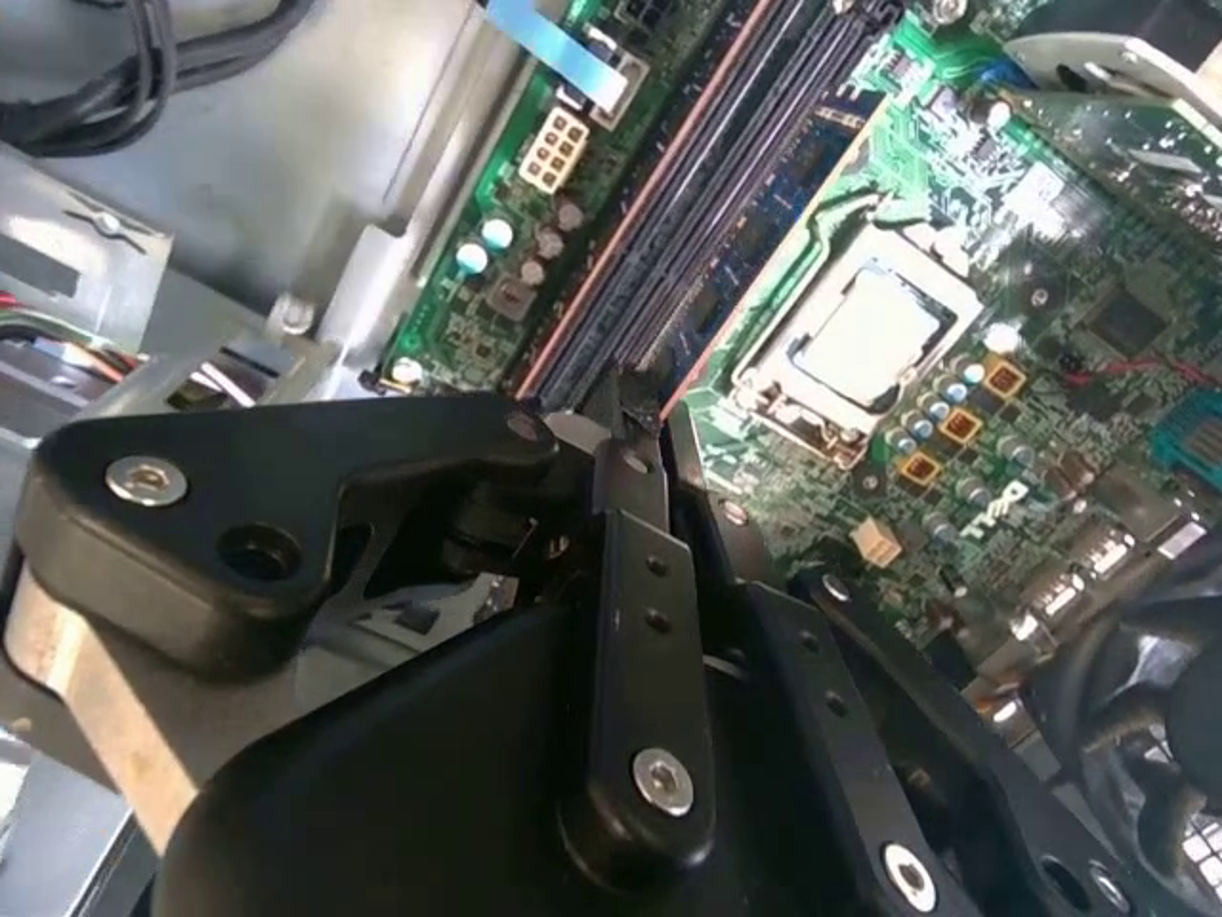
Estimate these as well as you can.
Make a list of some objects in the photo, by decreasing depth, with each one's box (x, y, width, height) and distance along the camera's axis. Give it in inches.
green computer motherboard: [384, 0, 838, 648]; 9.1 in
black cooling fan: [1025, 539, 197, 376]; 8.0 in
black cable: [0, 0, 317, 157]; 7.3 in
black cable: [61, 0, 94, 147]; 7.3 in

